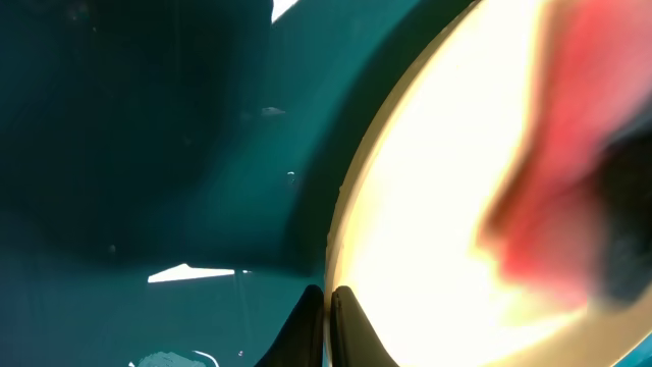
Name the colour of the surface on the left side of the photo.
The surface on the left is dark teal.

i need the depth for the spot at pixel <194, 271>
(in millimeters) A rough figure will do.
92

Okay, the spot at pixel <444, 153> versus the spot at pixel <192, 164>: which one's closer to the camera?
spot at pixel <192, 164>

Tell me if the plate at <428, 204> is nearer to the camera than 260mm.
Yes.

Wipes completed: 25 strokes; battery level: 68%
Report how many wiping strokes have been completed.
25 wiping strokes have been completed.

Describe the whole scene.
A pale, plate-like object with a curved rim fills much of the right side, brightly lit and casting a shadow on a dark teal surface. A blurry red and black shape appears in front of it at the upper right. Two dark, pointed gripper tips reach up to the rim from the bottom edge, and a few white marks or reflections show on the surface.

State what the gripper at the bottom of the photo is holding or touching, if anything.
The gripper's dark tips are at the rim of a pale, round, plate-like object, and seem to be touching or gripping it.

